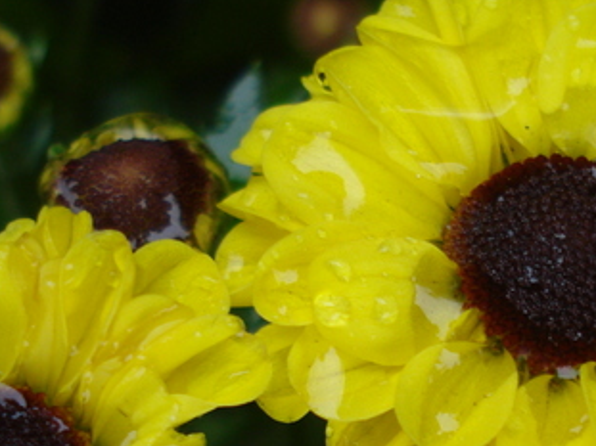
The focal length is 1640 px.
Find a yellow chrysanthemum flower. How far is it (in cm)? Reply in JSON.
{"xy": [552, 276], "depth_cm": 13.7}
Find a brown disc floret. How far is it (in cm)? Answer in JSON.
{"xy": [564, 261], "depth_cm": 13.8}
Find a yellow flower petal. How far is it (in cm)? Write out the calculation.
Location: (457, 397)
Endpoints: (403, 427), (514, 362)
Size in pixels = sqrt((514 - 403)**2 + (427 - 362)**2) = 129 px
True size ~ 1.0 cm
Distance = focal length * true size / size in pixels = 1640 * 1.0 / 129 = 12.7 cm
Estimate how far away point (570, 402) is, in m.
0.138
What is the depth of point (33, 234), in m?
0.135
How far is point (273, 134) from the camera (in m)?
0.135
